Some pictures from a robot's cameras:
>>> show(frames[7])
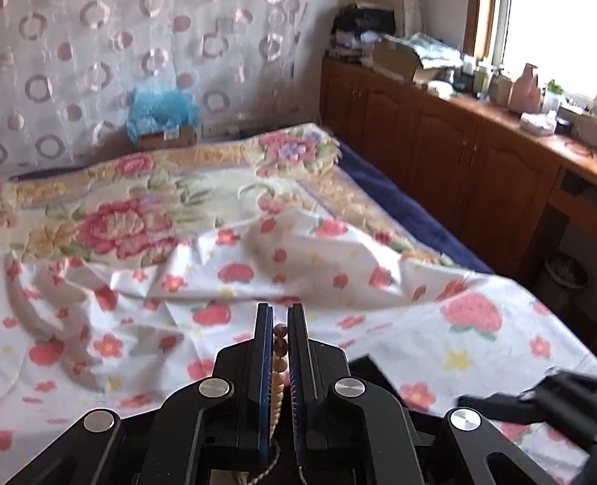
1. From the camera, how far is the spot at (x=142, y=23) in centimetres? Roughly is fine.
147
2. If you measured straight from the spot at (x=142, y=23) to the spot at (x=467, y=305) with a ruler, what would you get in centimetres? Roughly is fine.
184
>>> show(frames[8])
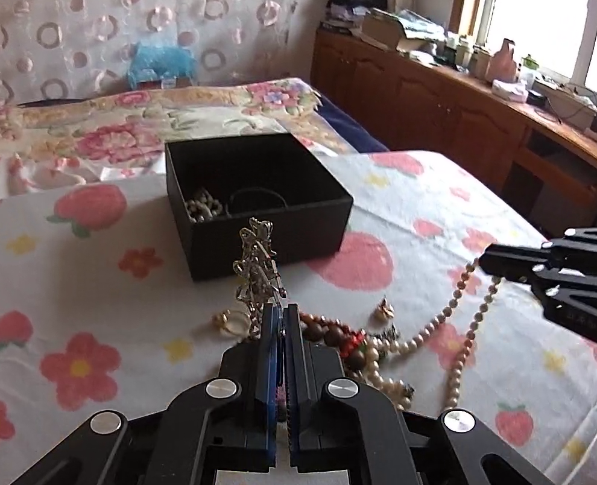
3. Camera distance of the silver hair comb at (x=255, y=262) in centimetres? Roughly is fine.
16
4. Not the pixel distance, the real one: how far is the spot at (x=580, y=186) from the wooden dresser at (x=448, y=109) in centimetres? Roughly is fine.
65
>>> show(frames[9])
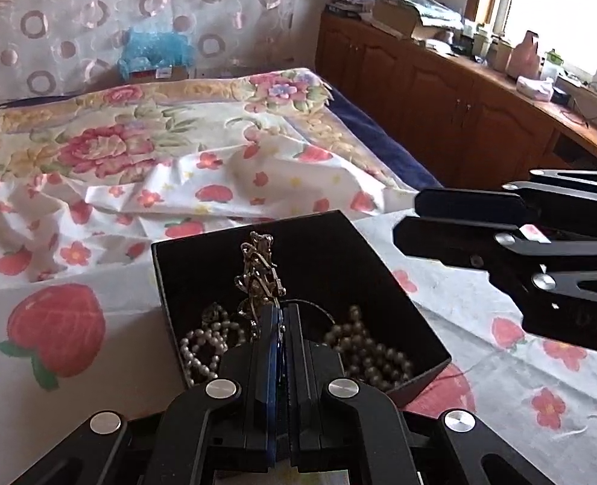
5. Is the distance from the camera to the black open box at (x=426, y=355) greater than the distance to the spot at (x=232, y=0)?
no
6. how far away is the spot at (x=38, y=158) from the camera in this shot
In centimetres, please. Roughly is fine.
79
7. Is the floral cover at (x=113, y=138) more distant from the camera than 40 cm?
yes
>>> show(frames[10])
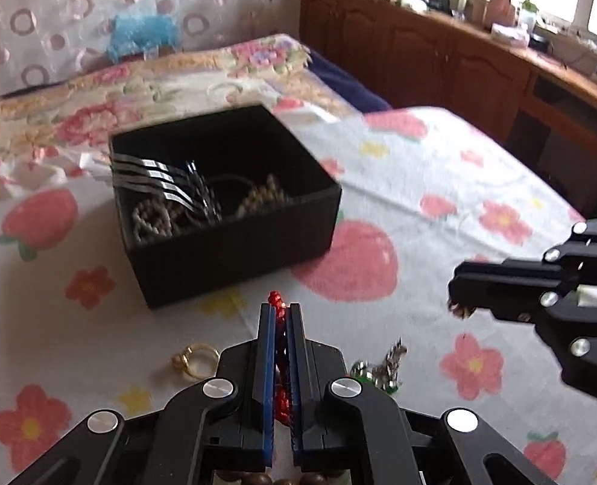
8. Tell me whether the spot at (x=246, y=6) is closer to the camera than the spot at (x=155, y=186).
no
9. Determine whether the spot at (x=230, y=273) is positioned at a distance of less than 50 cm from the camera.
yes
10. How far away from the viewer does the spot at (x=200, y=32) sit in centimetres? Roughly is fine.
178
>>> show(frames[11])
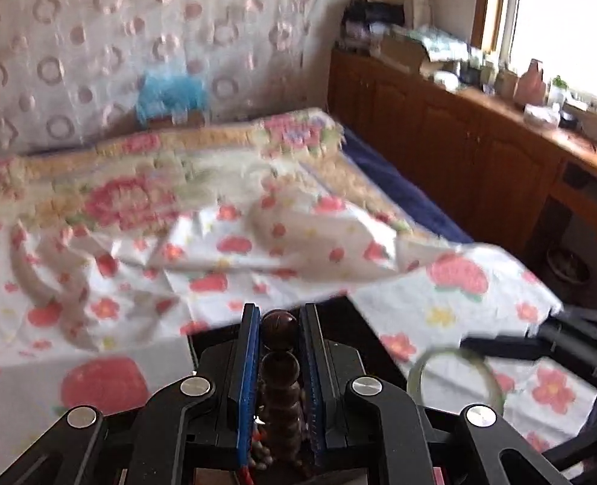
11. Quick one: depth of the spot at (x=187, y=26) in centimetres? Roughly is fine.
163
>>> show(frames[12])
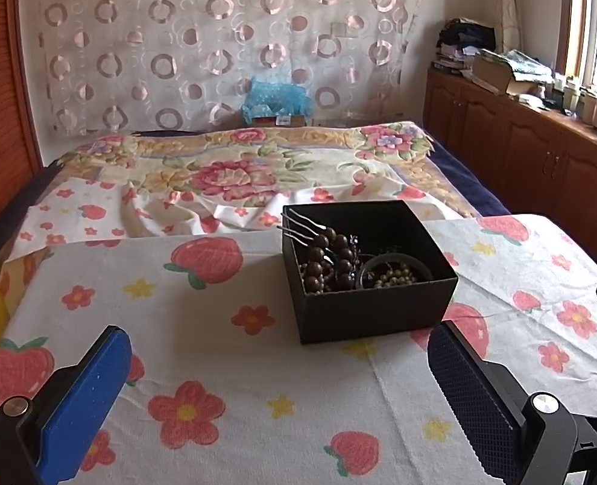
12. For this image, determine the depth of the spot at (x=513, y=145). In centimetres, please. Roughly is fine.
150
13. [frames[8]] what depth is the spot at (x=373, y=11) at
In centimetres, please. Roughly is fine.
164
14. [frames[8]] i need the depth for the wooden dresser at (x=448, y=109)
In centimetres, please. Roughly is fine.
142
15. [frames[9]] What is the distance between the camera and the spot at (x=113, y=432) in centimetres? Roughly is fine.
6
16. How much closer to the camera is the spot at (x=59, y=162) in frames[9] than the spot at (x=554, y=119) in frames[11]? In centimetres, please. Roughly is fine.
33
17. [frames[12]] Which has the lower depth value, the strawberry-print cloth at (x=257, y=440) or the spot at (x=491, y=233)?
strawberry-print cloth at (x=257, y=440)
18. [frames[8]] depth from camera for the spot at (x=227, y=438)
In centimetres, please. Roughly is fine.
7
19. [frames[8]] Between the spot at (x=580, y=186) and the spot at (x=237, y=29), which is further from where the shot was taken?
spot at (x=237, y=29)
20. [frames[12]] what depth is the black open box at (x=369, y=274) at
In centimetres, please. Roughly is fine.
34
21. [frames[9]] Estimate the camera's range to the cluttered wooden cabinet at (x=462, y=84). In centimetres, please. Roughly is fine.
129
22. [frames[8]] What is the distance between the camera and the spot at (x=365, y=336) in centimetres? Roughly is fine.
23
